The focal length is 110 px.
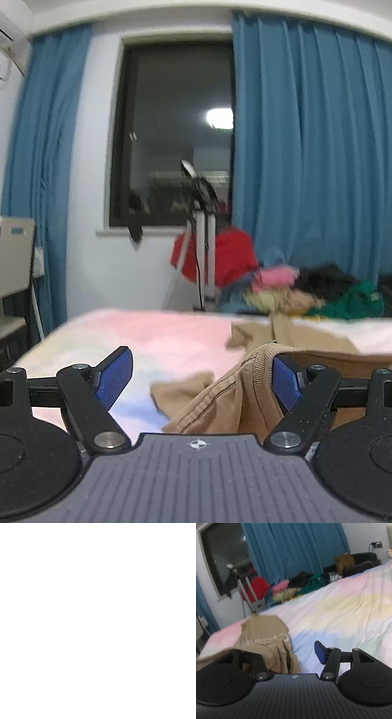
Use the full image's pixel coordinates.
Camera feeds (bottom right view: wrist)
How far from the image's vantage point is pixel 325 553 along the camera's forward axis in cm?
148.3

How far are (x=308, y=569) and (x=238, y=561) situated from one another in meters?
1.163

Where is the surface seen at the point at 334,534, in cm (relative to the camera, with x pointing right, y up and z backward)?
(65.3, 140.0, -134.2)

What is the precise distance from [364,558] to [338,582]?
103.8 cm

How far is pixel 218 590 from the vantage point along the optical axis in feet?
5.093

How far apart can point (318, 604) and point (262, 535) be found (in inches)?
58.12

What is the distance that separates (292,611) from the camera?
0.546m

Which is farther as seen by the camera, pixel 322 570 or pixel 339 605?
pixel 322 570

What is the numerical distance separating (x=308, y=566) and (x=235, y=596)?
124.7cm

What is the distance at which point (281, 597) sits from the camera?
1348 millimetres

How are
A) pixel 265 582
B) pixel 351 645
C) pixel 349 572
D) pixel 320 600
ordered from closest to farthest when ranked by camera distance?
pixel 351 645, pixel 320 600, pixel 349 572, pixel 265 582

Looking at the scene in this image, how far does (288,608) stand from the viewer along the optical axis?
0.600 m

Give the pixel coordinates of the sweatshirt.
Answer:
(263, 628)

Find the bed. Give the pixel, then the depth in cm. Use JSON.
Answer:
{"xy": [354, 613], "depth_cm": 35.9}

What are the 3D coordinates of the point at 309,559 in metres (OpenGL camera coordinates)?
(0.227, 0.920, -1.505)

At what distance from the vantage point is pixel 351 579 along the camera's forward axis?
0.626 meters

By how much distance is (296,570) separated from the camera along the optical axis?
1575 millimetres

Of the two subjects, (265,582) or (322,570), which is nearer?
(265,582)

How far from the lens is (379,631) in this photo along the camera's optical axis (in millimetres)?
243
